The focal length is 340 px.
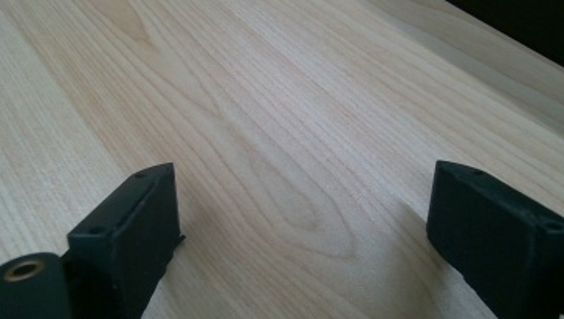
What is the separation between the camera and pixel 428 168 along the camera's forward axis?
11.5 centimetres

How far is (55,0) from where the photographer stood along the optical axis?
154mm

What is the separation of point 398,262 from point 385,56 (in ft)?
0.273

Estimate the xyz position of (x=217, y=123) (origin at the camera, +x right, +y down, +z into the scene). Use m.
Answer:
(-0.023, -0.013, 0.122)

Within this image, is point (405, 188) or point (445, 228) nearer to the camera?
point (445, 228)

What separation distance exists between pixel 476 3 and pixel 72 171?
175 mm

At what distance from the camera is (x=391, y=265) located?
0.099 m

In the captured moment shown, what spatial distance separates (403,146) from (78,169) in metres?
0.112

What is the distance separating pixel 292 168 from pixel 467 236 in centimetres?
5.6

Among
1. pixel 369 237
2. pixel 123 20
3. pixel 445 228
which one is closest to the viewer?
pixel 445 228

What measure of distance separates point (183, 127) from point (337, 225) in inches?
2.50

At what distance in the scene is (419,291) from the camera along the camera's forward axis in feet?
0.314

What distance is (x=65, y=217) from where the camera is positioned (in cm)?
10.4

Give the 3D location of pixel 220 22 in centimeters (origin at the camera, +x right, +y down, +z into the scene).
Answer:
(-2.7, -6.1, 14.8)

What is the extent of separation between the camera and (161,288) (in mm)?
94

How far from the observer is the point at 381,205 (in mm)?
108

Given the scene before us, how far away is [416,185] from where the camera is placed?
112 mm

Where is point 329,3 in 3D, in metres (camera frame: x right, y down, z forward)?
(0.022, -0.072, 0.155)

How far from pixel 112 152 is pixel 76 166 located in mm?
12

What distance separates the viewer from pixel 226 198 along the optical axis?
0.108m

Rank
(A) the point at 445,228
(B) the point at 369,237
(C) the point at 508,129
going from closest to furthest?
(A) the point at 445,228 < (B) the point at 369,237 < (C) the point at 508,129

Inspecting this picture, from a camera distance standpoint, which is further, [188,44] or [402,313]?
[188,44]

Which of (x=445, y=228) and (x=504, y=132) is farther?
(x=504, y=132)
